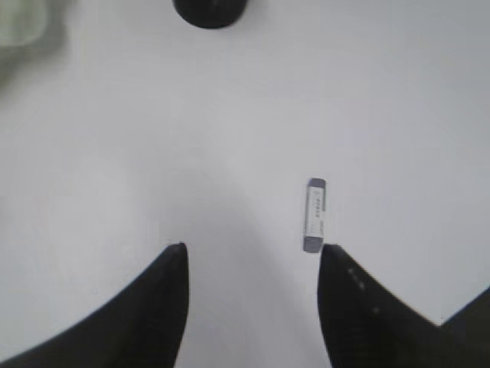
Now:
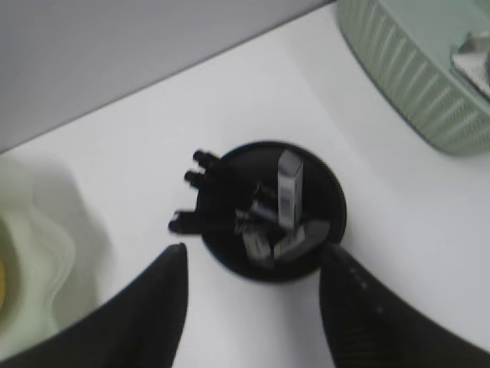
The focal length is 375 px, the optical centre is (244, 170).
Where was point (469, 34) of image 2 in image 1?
out of view
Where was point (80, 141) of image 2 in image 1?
out of view
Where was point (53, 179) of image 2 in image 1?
out of view
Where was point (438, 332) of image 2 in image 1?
on the gripper
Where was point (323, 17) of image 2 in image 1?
out of view
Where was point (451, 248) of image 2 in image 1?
[333, 12]
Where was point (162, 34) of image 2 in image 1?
out of view
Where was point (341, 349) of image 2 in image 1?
on the gripper
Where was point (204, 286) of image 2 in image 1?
[165, 19]
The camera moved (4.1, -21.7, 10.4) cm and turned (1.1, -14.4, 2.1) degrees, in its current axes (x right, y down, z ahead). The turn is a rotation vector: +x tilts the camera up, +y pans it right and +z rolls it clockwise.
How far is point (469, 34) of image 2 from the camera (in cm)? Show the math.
Match in image 1: out of view, so can't triangulate
Depth: about 29.3 cm
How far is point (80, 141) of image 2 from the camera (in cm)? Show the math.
Match in image 1: out of view, so can't triangulate
Depth: about 30.9 cm
